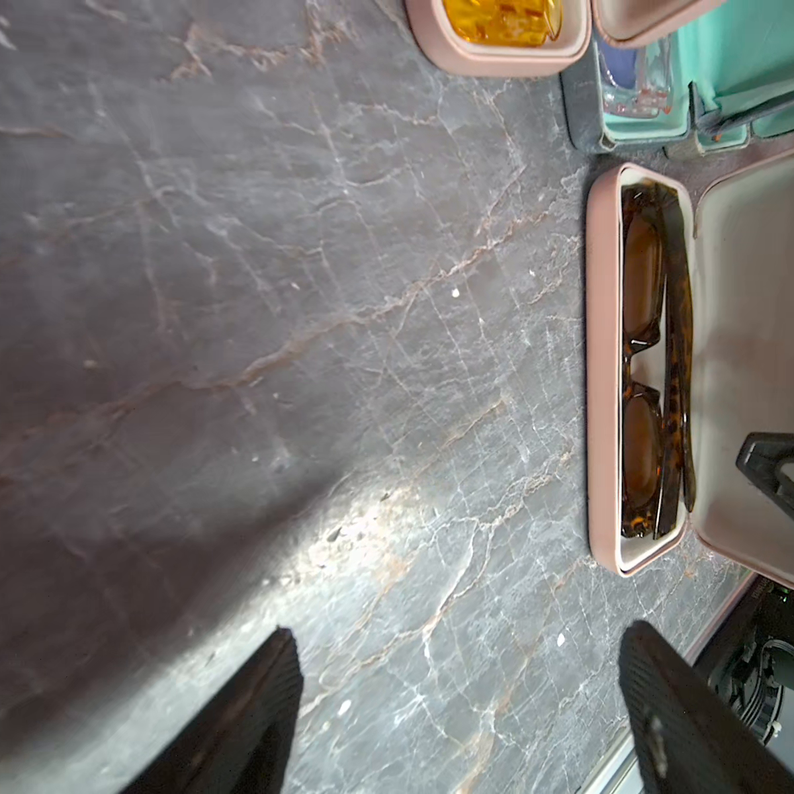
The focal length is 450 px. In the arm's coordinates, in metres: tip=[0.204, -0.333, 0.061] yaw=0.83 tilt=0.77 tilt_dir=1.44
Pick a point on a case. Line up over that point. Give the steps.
Case: at (778, 227)
Spot straight below the gripper: (357, 563)
Gap right in the image ≈ 0.160 m
Gap up in the image ≈ 0.108 m
Image right, in the arm's axes = (cos(yaw), sin(yaw)) = (cos(0.83), sin(0.83)) = (0.675, 0.738)
Image up, in the arm's axes = (-sin(yaw), cos(yaw)) = (-0.738, 0.675)
Move = gap right × image right + gap up × image up = 0.160 × (0.675, 0.738) + 0.108 × (-0.738, 0.675) = (0.028, 0.191) m
Target = tip + move = (0.204, -0.333) + (0.028, 0.191) = (0.232, -0.142) m
Distance to move = √(0.028² + 0.191²) = 0.193 m
Lined up before moving (within 0.02 m)? 0.193 ≥ 0.02, so no
